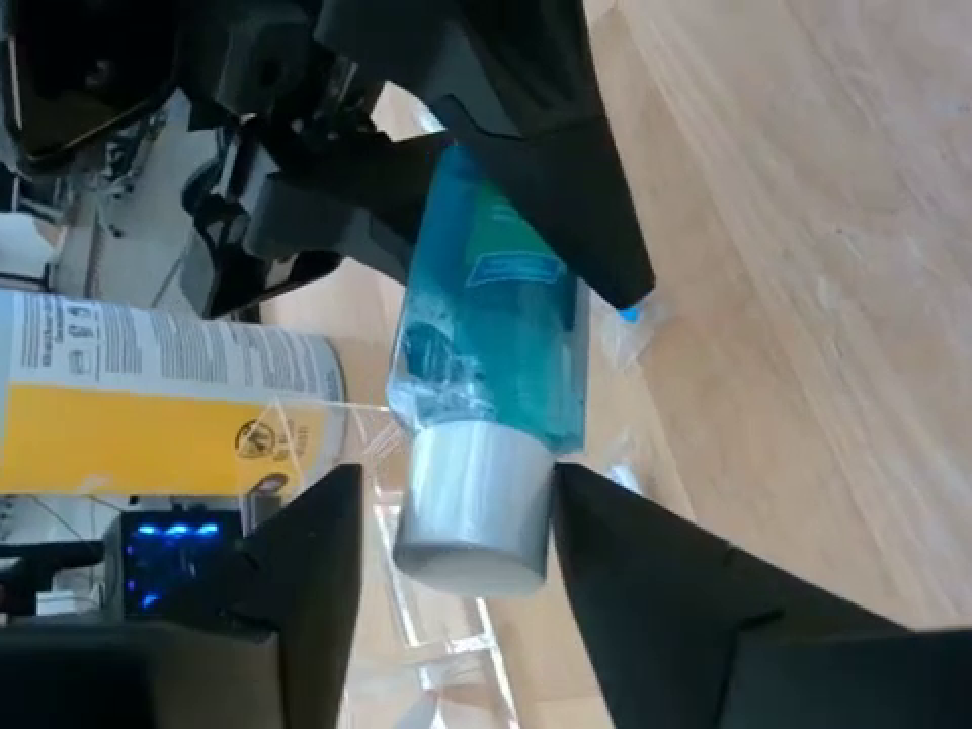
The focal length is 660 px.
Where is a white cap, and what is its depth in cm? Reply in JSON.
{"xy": [476, 513], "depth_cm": 9.5}
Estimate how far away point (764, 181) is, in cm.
20.8
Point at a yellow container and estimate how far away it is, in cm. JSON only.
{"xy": [102, 397], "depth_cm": 32.3}
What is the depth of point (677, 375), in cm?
22.6
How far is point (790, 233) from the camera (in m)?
0.200
